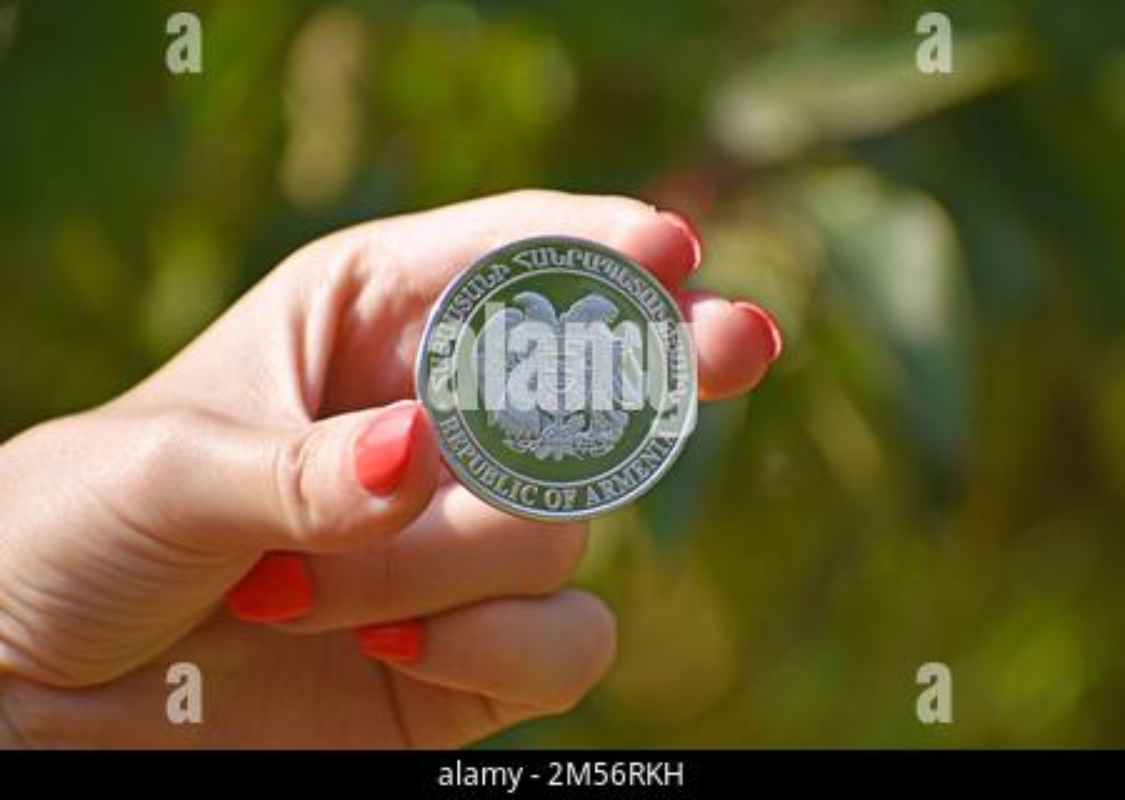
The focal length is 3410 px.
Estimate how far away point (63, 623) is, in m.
0.497
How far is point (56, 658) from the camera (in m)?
0.507
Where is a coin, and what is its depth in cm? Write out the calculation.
Location: (558, 378)
Edges: (488, 253), (626, 501)
Size in the image = sqrt((626 - 488)^2 + (501 - 253)^2) = 284 px
Actual size ≈ 3.9 cm
Distance from the camera = focal length * actual size / size in the image = 3410 * 3.9 / 284 = 46.8 cm
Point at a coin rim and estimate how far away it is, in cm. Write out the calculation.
Location: (453, 461)
Edges: (493, 248), (611, 511)
Size in the image = sqrt((611 - 493)^2 + (511 - 248)^2) = 288 px
Actual size ≈ 3.9 cm
Distance from the camera = focal length * actual size / size in the image = 3410 * 3.9 / 288 = 46.2 cm
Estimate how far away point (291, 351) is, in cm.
48.7
